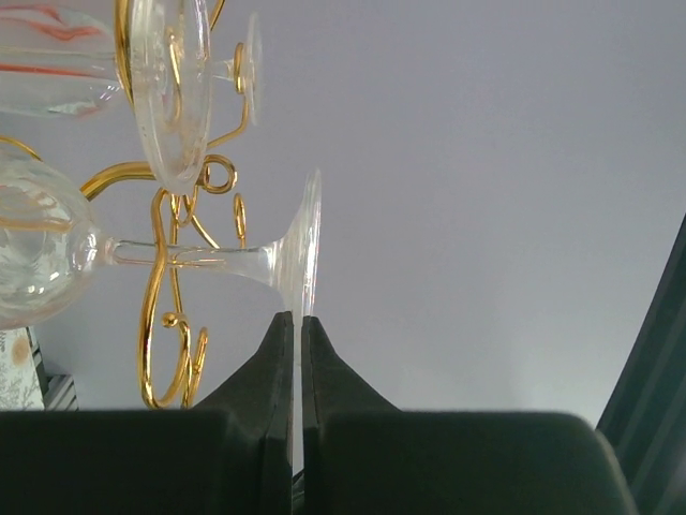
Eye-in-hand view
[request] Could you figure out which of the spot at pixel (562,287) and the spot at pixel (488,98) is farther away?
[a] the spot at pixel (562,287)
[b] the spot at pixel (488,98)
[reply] a
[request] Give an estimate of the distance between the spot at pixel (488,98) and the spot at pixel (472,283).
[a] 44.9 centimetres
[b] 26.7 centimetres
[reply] b
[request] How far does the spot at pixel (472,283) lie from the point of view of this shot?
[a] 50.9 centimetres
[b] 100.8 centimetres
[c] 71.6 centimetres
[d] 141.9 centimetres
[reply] c
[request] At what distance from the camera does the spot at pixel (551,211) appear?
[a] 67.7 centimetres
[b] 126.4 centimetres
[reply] a
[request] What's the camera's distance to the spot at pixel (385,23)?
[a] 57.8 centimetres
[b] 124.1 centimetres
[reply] a
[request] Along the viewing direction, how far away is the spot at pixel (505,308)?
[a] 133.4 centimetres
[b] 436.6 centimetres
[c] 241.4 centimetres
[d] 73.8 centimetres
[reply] d
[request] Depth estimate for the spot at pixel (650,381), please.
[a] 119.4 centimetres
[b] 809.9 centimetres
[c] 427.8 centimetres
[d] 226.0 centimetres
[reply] d
